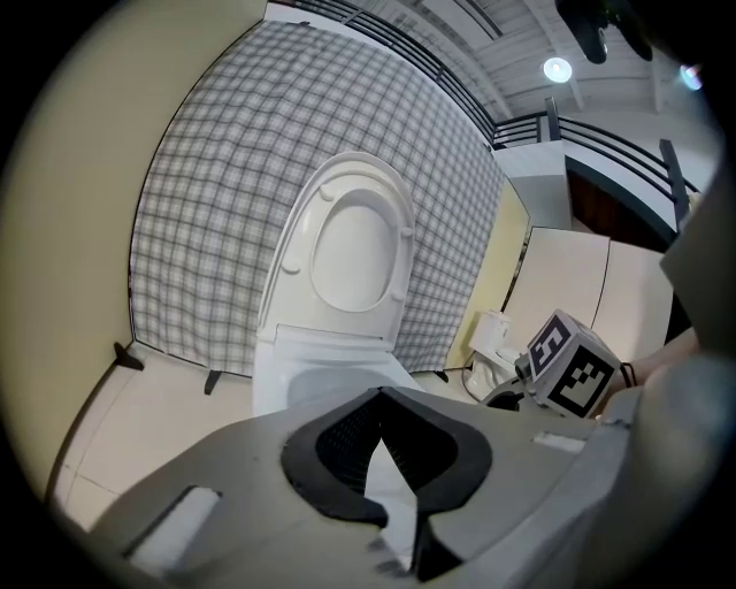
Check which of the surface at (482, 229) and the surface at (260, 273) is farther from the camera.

The surface at (482, 229)

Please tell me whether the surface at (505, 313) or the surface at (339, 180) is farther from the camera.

The surface at (505, 313)

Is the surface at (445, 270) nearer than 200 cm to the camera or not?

Yes

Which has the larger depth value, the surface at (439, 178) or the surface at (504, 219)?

The surface at (504, 219)

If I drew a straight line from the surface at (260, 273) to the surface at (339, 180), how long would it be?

43.1 cm

